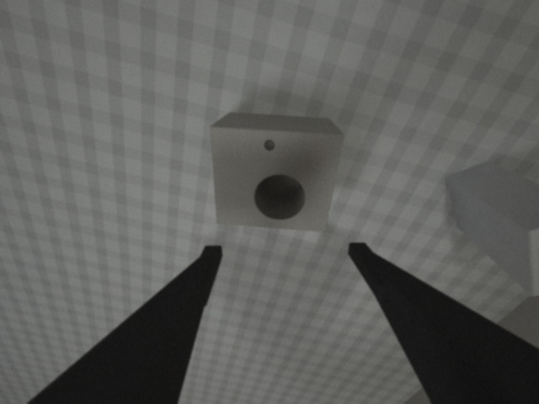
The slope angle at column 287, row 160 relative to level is 0 degrees.
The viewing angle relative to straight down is 29 degrees.
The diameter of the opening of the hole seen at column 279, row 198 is 35 millimeters.
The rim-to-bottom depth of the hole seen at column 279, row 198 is 37 millimeters.
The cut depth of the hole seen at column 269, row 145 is 5 millimeters.
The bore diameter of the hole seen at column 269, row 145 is 7 millimeters.
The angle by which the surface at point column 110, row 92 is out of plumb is 90 degrees.
